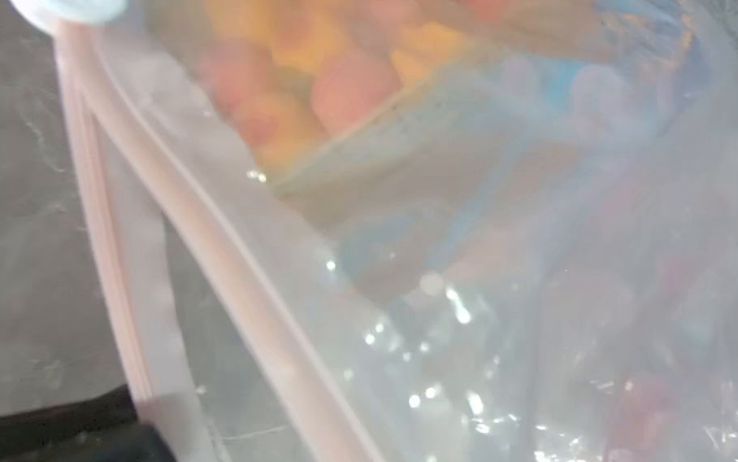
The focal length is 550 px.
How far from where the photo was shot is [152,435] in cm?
14.1

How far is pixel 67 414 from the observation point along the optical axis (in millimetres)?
146

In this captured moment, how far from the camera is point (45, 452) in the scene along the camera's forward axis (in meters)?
0.136

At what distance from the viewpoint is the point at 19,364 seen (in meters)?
0.462

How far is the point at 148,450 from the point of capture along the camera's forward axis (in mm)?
140

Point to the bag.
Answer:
(589, 254)

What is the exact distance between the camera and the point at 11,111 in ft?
1.816
